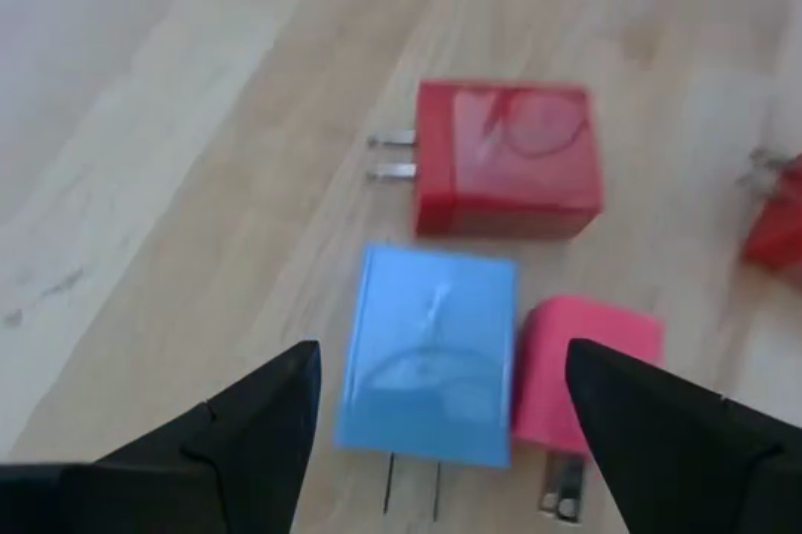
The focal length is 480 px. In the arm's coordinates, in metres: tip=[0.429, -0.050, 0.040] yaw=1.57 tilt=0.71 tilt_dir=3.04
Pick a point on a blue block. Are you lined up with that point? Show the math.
Blue block: at (429, 358)
Where the gripper would land if lowered straight down: (427, 370)
Offset right in the image ≈ 0.001 m
Offset up in the image ≈ 0.003 m
Image right, in the arm's axes = (cos(yaw), sin(yaw)) = (cos(1.57), sin(1.57)) = (0.001, 1.000)
Image up, in the arm's axes = (-sin(yaw), cos(yaw)) = (-1.000, 0.001)
Move = offset right * image right + offset up * image up = 0.001 * (0.001, 1.000) + 0.003 * (-1.000, 0.001) = (-0.003, 0.001) m
Goal = tip + move = (0.429, -0.050) + (-0.003, 0.001) = (0.426, -0.049) m
Length of the move = sqrt((-0.003)^2 + 0.001^2) = 0.003 m
Lined up (within 0.02 m)? 0.003 < 0.02, so yes
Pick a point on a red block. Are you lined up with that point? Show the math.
Red block: at (505, 157)
Where the gripper would land if lowered straight down: (427, 370)
Offset right in the image ≈ 0.027 m
Offset up in the image ≈ 0.068 m
Image right, in the arm's axes = (cos(yaw), sin(yaw)) = (cos(1.57), sin(1.57)) = (0.001, 1.000)
Image up, in the arm's axes = (-sin(yaw), cos(yaw)) = (-1.000, 0.001)
Move = offset right * image right + offset up * image up = 0.027 * (0.001, 1.000) + 0.068 * (-1.000, 0.001) = (-0.068, 0.027) m
Goal = tip + move = (0.429, -0.050) + (-0.068, 0.027) = (0.361, -0.023) m
Length of the move = sqrt((-0.068)^2 + 0.027^2) = 0.073 m
Lined up (within 0.02 m)? 0.073 >= 0.02, so no
